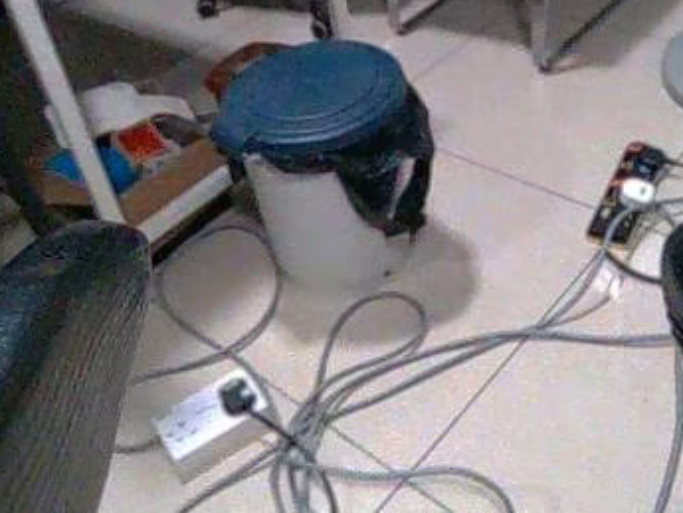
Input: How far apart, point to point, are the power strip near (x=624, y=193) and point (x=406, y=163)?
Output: 0.357 m
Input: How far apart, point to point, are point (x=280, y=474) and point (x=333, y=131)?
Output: 0.408 m
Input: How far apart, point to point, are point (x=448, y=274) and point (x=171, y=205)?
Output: 0.414 m
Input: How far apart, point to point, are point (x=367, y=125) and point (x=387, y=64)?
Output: 0.115 m
